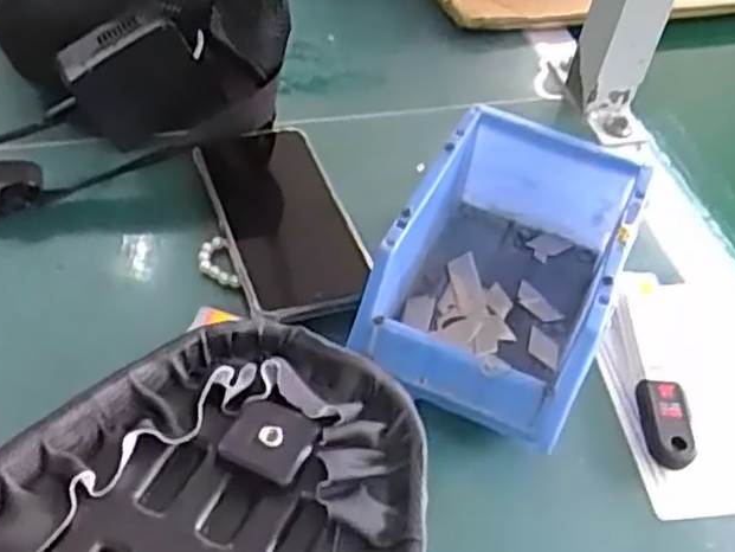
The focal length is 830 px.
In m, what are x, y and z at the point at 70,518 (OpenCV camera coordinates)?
(-0.113, 0.092, 0.316)

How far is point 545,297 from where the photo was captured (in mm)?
529

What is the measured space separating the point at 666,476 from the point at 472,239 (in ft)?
0.621

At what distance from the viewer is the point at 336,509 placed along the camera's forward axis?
1.069 feet

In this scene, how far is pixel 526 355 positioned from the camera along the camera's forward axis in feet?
1.601

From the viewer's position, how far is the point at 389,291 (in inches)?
18.17

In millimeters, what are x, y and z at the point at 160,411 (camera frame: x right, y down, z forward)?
(-89, 58, 356)

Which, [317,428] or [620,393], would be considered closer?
[317,428]

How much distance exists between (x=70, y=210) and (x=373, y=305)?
0.218 m

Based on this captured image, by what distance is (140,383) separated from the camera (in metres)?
0.359

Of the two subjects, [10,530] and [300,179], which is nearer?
[10,530]

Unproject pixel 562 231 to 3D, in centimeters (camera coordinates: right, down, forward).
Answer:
(13.2, -3.0, 56.5)

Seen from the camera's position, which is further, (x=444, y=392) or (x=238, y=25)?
(x=238, y=25)

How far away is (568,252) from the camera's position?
55.9cm

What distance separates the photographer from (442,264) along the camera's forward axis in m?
0.537

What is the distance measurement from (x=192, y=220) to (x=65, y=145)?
12.0 centimetres

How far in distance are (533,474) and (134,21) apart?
371 millimetres

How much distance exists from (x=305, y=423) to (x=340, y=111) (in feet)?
1.142

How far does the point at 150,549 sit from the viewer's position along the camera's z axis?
316 mm

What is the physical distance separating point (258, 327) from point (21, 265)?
0.670 ft

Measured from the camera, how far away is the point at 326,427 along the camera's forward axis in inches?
13.89

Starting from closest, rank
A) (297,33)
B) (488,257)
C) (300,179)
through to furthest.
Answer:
1. (488,257)
2. (300,179)
3. (297,33)

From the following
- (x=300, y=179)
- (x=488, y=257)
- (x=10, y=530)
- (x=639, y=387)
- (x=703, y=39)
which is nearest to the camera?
(x=10, y=530)
